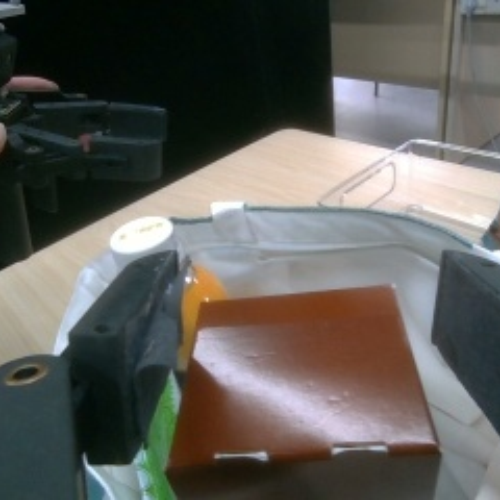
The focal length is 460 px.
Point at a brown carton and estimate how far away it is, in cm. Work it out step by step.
Location: (303, 423)
Opposite edges: (183, 393), (421, 391)
Span in the image = √((421 - 183)² + (393 - 391)²) = 238 px
Actual span ≈ 4.4 cm
Distance from the camera = focal length × actual span / span in the image = 460 × 4.4 / 238 = 8.5 cm
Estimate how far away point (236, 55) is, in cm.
147.2
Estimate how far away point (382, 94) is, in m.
2.568
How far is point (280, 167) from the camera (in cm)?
62.1
